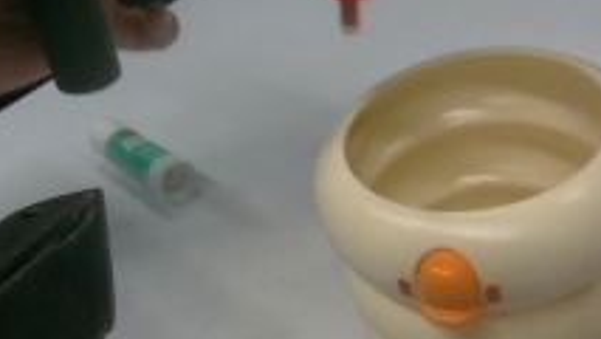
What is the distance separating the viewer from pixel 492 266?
0.481 ft

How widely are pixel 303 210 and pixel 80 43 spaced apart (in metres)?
0.148

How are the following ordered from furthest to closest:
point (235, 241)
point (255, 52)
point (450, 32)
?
point (255, 52) > point (450, 32) > point (235, 241)

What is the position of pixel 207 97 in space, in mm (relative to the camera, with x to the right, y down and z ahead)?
(-67, -52, 455)

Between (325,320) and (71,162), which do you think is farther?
(71,162)

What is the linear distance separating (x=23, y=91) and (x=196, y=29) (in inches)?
6.61

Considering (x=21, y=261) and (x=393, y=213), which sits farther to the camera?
(x=393, y=213)

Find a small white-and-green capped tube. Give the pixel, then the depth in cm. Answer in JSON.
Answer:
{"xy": [150, 165], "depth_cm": 36.1}

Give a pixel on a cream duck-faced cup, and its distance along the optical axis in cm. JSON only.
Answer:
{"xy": [492, 224], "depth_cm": 14.7}

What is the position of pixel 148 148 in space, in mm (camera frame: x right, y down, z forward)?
(-90, -12, 374)

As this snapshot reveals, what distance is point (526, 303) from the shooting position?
152 millimetres

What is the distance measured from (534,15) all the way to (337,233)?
0.298 m

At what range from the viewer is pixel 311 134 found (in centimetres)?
37.8

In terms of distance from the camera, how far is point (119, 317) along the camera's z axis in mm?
306

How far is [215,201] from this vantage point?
354 mm

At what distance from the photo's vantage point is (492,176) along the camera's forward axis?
9.00 inches

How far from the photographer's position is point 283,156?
1.207 feet

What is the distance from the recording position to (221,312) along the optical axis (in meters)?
0.288

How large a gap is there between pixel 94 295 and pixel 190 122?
358 millimetres
